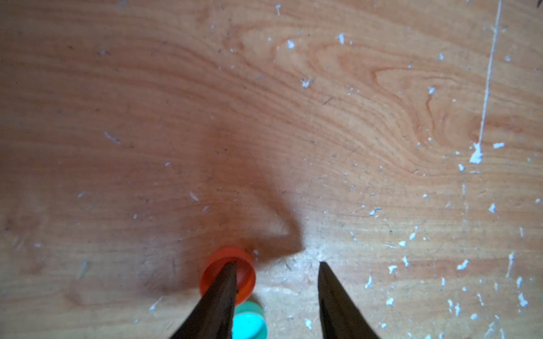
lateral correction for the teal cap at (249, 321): Left.
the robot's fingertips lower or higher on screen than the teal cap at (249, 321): Higher.
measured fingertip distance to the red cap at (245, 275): 1.5 cm.
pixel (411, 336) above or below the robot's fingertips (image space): Below.
